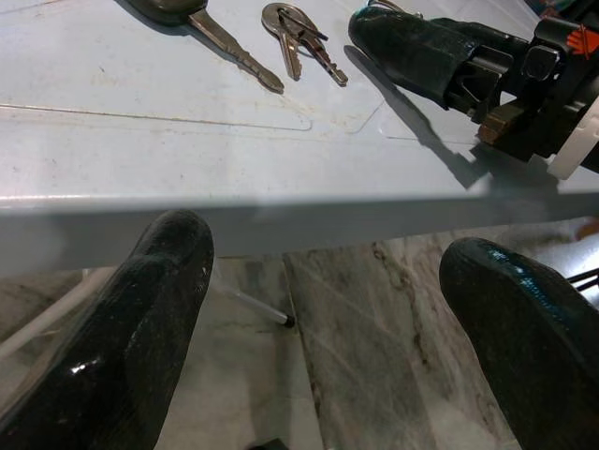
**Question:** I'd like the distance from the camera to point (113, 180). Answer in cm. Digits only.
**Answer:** 10.8

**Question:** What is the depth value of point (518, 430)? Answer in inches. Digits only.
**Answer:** 3.0

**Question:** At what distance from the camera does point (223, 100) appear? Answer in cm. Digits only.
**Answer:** 14.3

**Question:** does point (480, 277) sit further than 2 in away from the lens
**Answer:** yes

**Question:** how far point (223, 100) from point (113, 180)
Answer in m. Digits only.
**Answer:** 0.055

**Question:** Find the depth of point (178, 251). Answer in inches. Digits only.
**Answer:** 3.1

